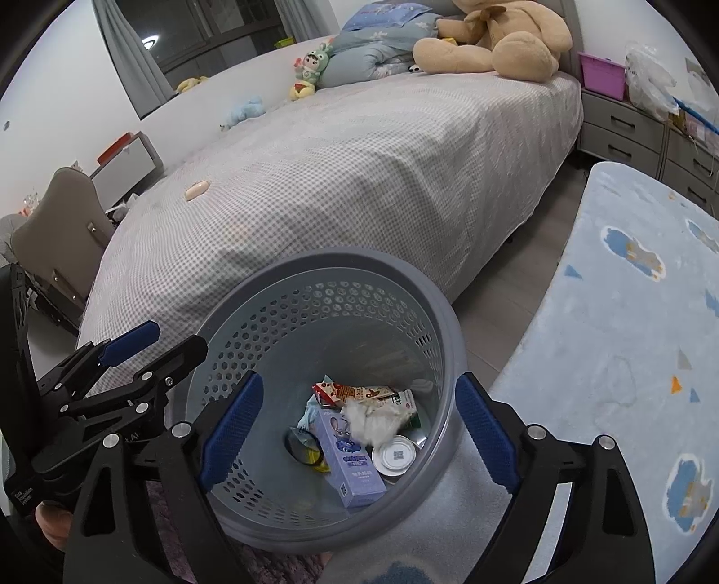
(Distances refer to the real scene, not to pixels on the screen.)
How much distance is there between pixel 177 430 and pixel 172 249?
293 mm

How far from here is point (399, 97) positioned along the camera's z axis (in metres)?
0.461

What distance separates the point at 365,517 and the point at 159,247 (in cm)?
39.8

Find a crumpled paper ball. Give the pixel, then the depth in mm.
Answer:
(375, 420), 359 mm

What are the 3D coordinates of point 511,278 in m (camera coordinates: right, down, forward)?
(0.427, -0.063, 0.697)

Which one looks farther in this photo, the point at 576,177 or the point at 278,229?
the point at 576,177

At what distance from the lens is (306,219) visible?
295mm

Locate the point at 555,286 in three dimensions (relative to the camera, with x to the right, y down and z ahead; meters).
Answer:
(0.160, -0.012, 0.186)

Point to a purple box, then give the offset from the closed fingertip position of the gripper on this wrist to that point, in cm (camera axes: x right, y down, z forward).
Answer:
(352,453), offset (-1.0, 14.5, 16.3)

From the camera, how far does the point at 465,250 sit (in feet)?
1.691

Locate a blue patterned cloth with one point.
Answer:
[629,314]

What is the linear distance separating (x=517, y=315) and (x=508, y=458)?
0.662 m

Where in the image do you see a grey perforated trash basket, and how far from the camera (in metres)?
(341,263), 0.264 metres

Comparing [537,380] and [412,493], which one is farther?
[537,380]

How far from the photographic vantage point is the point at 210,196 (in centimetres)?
35.8

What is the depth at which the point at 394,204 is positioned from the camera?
35.3 centimetres

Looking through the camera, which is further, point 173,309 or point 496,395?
point 173,309

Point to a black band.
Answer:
[301, 446]

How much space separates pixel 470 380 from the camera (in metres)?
0.104

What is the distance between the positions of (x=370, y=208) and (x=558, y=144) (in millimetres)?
828

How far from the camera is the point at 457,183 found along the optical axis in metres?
0.414

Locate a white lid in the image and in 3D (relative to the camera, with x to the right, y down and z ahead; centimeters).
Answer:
(395, 456), at (4.1, 18.2, 28.4)

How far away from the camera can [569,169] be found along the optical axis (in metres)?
0.955
